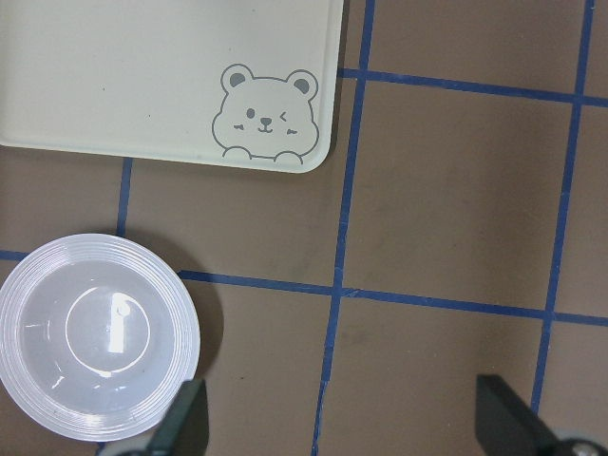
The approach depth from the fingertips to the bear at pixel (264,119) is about 33.8 cm.
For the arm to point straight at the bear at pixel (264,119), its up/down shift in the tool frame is 14.0 cm up.
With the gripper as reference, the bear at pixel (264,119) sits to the left.
